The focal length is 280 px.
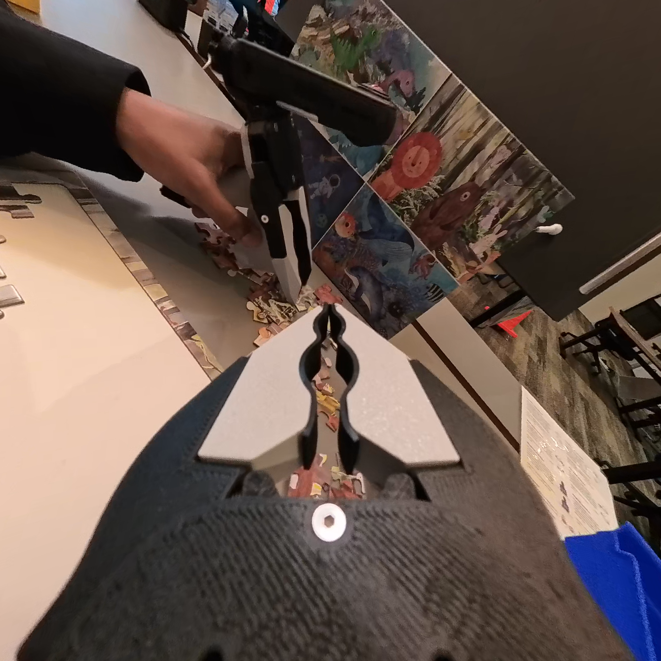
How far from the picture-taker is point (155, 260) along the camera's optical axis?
0.766ft

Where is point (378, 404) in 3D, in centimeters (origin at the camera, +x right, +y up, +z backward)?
(1.4, -2.1, -7.8)

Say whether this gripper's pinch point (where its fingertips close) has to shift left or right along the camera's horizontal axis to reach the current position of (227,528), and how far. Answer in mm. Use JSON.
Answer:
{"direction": "left", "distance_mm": 18}

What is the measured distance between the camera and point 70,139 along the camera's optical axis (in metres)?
0.191

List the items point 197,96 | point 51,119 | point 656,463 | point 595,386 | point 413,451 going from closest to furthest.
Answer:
1. point 413,451
2. point 51,119
3. point 197,96
4. point 656,463
5. point 595,386

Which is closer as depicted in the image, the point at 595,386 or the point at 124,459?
the point at 124,459

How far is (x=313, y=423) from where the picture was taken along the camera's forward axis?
2.88 inches

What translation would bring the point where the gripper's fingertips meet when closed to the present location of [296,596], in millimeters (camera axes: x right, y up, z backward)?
(-5, -54, 111)

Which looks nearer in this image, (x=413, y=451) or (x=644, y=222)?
(x=413, y=451)

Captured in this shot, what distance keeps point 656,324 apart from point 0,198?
552.4 cm

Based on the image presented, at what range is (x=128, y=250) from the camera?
22.3 cm

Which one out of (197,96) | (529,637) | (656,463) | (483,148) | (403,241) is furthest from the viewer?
(656,463)

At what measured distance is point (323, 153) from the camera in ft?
1.020

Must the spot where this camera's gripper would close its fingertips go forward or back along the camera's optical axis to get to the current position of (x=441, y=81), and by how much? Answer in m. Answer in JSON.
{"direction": "forward", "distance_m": 0.092}

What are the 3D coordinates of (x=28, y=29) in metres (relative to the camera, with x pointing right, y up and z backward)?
(-0.181, 0.181, -0.166)

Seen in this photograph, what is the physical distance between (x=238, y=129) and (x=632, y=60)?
0.340 m

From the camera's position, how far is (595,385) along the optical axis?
3503mm

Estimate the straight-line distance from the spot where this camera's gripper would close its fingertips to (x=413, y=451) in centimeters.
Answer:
9.9

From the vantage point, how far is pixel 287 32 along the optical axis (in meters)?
0.313

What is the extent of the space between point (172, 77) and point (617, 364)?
6.134m

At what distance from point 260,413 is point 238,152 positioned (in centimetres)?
22.1

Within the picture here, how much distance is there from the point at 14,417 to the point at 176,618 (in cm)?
17.1

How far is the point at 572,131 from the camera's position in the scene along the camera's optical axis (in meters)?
0.259

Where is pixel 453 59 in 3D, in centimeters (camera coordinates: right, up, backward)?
(12.4, 27.2, -27.8)

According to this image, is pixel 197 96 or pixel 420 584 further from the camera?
pixel 197 96

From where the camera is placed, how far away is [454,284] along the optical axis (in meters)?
0.293

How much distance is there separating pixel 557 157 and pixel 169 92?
48.6 centimetres
